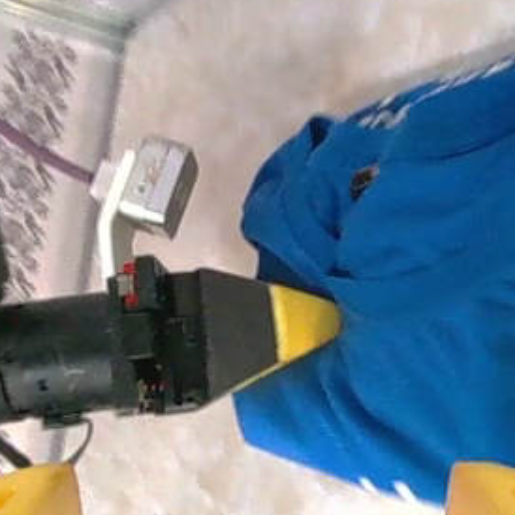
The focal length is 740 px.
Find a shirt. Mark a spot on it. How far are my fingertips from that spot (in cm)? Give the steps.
Where the fingertips would meet: at (264, 499), depth ≈ 9.3 cm
Shirt: at (485, 269), depth ≈ 25.9 cm
Ahead = object depth - fingertip depth = 25.9 - 9.3 = 16.6 cm
Right of the fingertips ≈ 7.9 cm
Down from the fingertips ≈ -1.8 cm
Straight-line distance = sqrt(ahead^2 + right^2 + down^2) = sqrt(16.6^2 + 7.9^2 + (-1.8)^2) = 18.5 cm
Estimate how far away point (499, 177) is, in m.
0.263
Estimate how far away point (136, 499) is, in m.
0.551
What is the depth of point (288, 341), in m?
0.329
